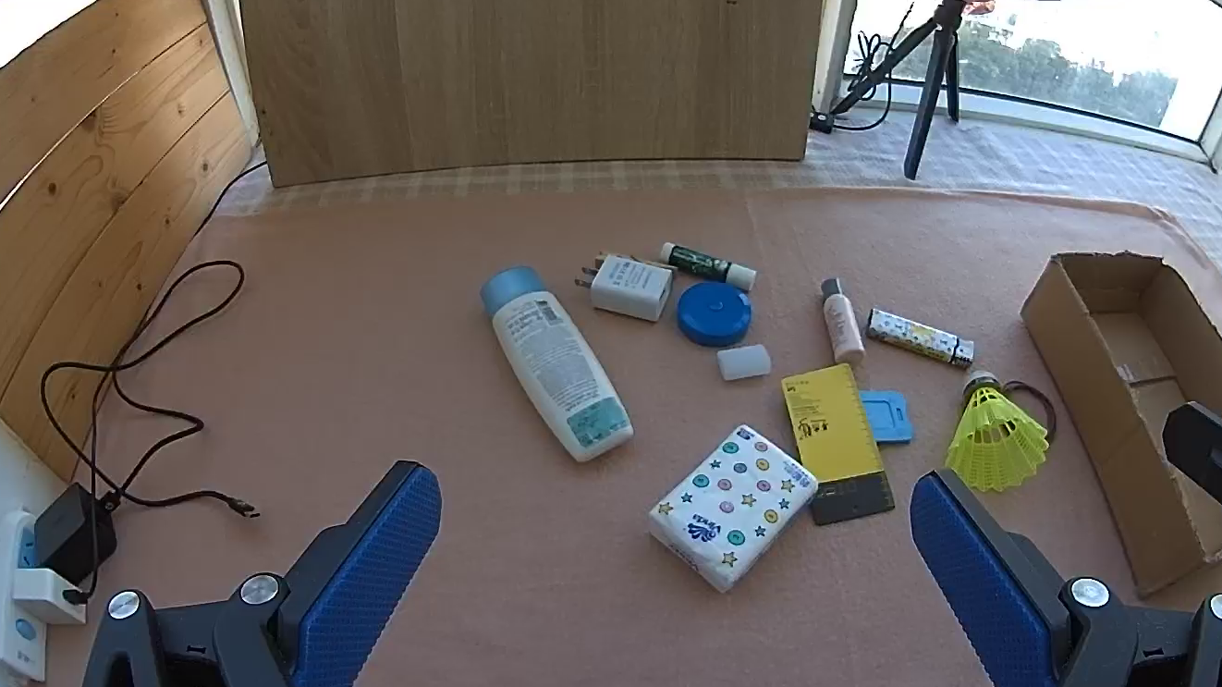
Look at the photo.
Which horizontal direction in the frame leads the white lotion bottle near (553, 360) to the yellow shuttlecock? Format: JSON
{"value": "right"}
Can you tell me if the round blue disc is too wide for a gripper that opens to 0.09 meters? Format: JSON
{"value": false}
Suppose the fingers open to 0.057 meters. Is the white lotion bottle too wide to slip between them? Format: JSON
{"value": false}
